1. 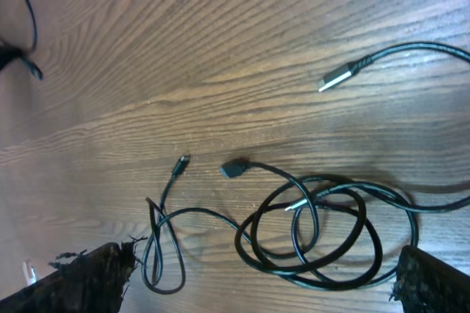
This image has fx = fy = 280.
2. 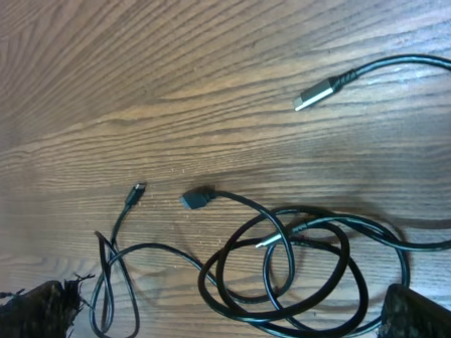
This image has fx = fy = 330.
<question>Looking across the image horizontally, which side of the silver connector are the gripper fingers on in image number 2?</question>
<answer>Left</answer>
